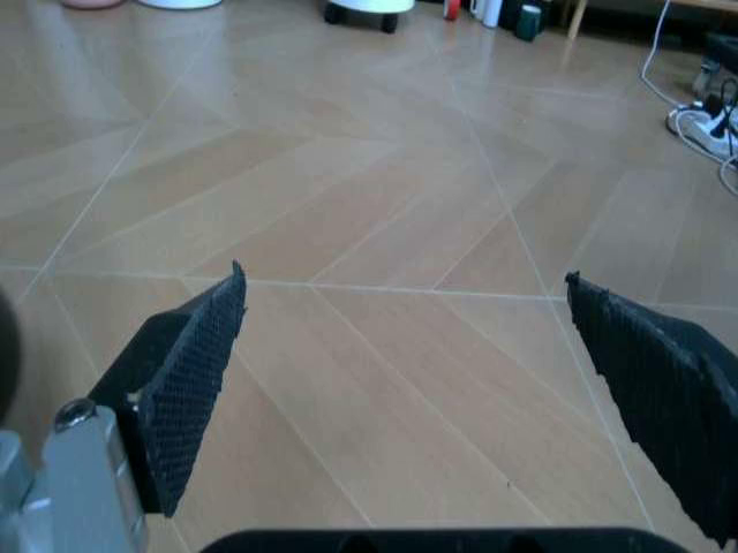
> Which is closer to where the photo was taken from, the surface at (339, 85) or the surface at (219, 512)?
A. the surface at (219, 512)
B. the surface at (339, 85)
A.
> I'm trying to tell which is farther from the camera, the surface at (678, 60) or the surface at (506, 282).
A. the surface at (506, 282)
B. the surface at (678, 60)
B.
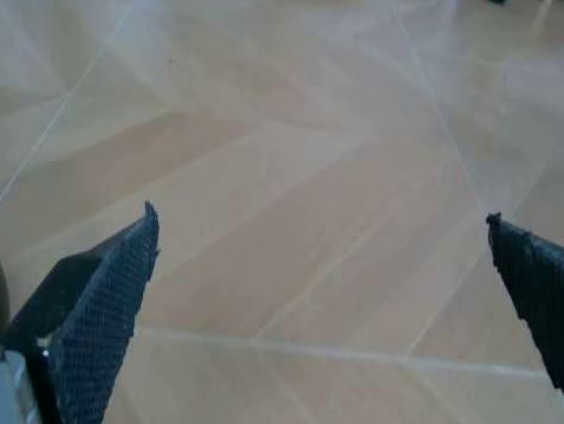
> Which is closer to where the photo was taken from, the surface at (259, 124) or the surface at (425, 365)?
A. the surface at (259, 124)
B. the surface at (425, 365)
B.
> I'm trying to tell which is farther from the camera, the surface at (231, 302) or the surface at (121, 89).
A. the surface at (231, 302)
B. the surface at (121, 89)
B.
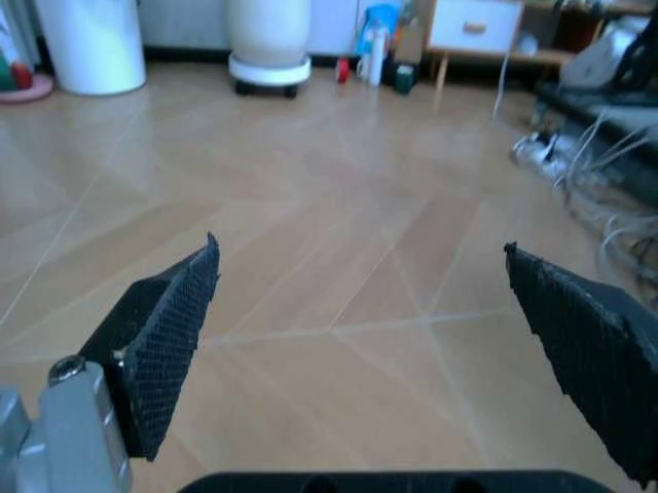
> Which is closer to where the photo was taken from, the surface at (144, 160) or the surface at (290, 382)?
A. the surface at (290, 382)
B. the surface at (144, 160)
A.
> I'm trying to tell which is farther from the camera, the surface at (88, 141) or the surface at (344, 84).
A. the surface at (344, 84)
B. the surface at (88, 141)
A.
